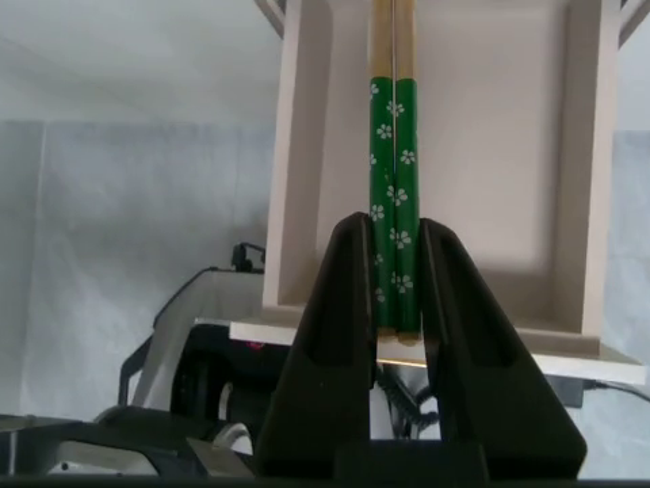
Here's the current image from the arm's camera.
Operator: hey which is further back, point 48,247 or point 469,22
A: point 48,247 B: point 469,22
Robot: A
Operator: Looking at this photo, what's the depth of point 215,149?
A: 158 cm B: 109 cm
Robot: B
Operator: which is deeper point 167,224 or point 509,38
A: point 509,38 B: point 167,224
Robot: B
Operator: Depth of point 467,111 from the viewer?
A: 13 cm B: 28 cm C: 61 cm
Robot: C
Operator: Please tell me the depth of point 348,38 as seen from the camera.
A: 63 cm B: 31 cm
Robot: A
